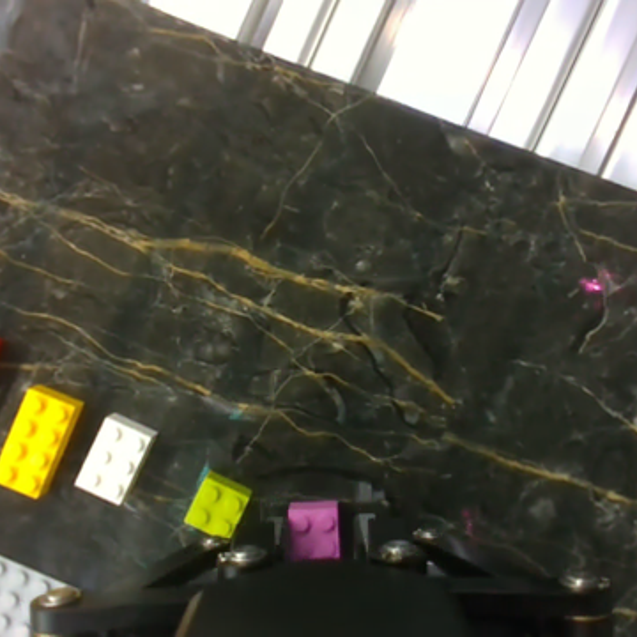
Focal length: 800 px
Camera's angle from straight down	1°
